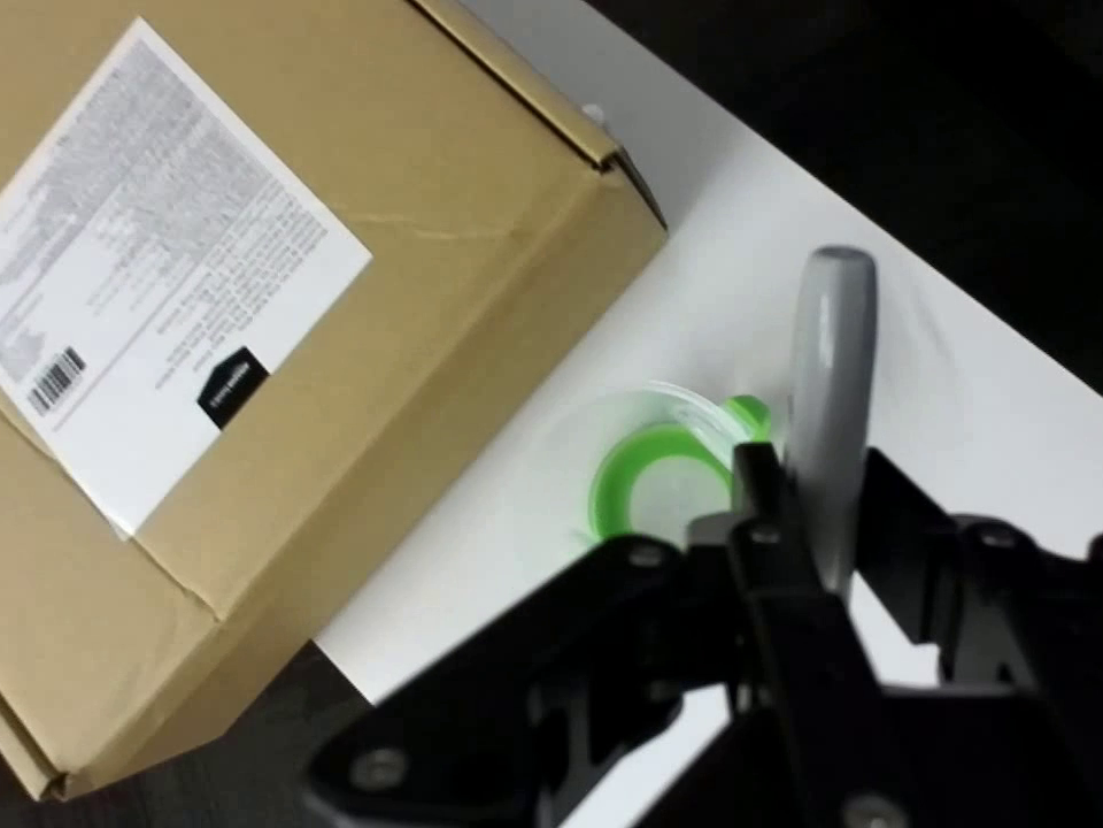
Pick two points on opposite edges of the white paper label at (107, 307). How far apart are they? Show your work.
True size ≈ 13.8 cm
Edges: (19, 409), (256, 136)
Apparent size = sqrt((256 - 19)^2 + (409 - 136)^2) = 362 px
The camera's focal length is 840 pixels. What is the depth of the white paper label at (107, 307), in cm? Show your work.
Distance from the camera = focal length * true size / apparent size = 840 * 13.8 / 362 = 32.0 cm
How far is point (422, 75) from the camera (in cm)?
29.1
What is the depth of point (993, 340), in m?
0.325
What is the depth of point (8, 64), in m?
0.330
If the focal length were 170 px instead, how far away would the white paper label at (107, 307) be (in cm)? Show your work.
Distance from the camera = focal length * true size / apparent size = 170 * 13.8 / 362 = 6.5 cm
